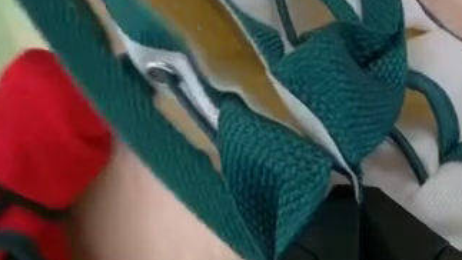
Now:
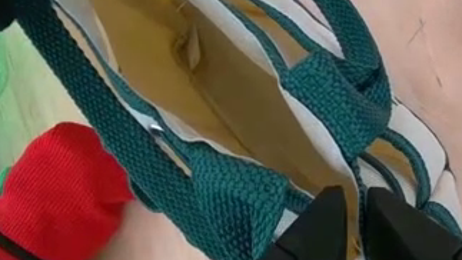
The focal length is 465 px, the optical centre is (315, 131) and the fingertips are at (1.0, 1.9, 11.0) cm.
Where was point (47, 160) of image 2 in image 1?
[20, 93]
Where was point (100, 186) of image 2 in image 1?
[80, 118]
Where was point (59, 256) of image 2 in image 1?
[43, 193]
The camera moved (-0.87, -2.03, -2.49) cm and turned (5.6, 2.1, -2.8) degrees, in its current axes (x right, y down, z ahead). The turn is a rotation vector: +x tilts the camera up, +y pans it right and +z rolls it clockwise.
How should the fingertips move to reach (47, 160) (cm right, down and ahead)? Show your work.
Match in image 1: (20, 93)
Lens distortion: small
Without the rotation = (20, 93) rotated by (-5.6, -2.1, 2.8) degrees = (-2, 123)
Parallax in x = -2 - 47 = -49 px
Pixels from centre = -2 - 315 = -317 px
Depth = (focal length * move right - pixels from centre * move ahead) / parallax = (465 * (-0.87) - (-317) * (-2.49)) / (-49) = (-404.55 - 789.33) / (-49) = -1193.88 / (-49) = 24.4 cm
Right of the camera ≈ -14.3 cm
Down from the camera ≈ 1.5 cm
From the fingertips = (right, down, depth) - fingertips = (-14.3, 1.5, 24.4) - (1.0, 1.9, 11.0) = (-15.3, -0.4, 13.4) cm
Would closing now pinch that exact spot? no
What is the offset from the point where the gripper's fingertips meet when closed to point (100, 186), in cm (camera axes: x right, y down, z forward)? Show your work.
Match in image 1: (80, 118)
Lens distortion: small
Without the rotation = (80, 118) rotated by (-5.6, -2.1, 2.8) degrees = (58, 152)
Parallax in x = 58 - 100 = -42 px
Pixels from centre = 58 - 315 = -257 px
Depth = (focal length * move right - pixels from centre * move ahead) / parallax = (465 * (-0.87) - (-257) * (-2.49)) / (-42) = (-404.55 - 639.93) / (-42) = -1044.48 / (-42) = 24.9 cm
Right of the camera = (x - centre x) * depth / focal length = (100 - 315) * 24.9 / 465 = -11.5 cm
Down from the camera = (y - centre y) * depth / focal length = (186 - 131) * 24.9 / 465 = 2.9 cm
From the fingertips = (right, down, depth) - fingertips = (-11.5, 2.9, 24.9) - (1.0, 1.9, 11.0) = (-12.5, 1.0, 13.9) cm
Would closing now pinch that exact spot? no
